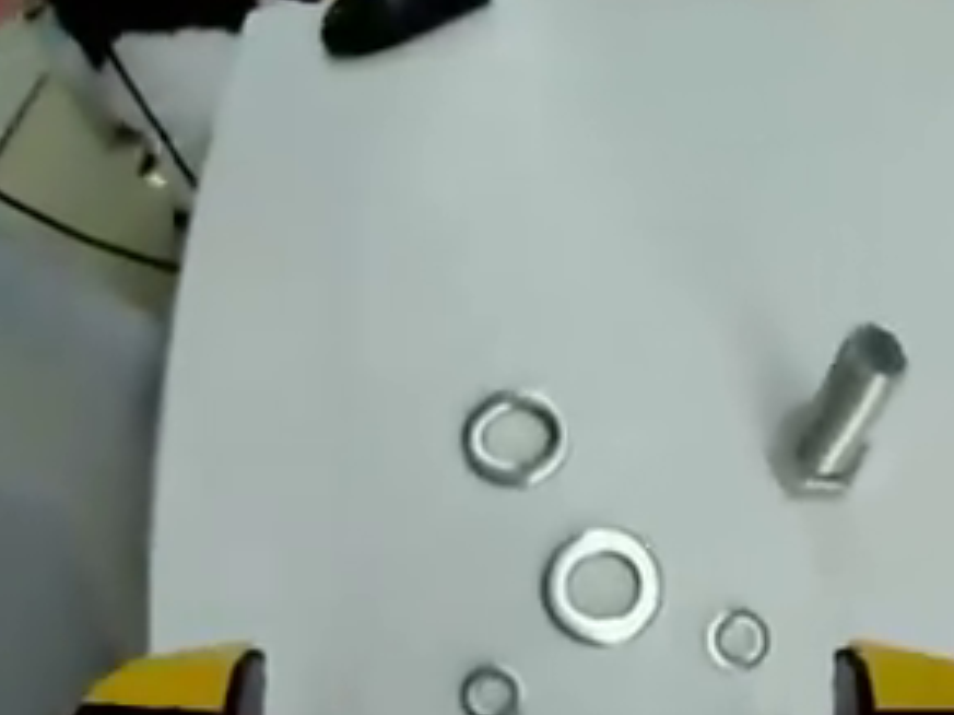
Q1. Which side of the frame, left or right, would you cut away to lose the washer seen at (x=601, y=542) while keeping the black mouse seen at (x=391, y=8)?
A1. right

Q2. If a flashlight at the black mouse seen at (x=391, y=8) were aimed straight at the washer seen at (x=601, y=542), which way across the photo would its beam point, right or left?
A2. right

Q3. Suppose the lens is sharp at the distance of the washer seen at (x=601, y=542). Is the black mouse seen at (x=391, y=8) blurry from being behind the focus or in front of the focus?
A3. behind the focus

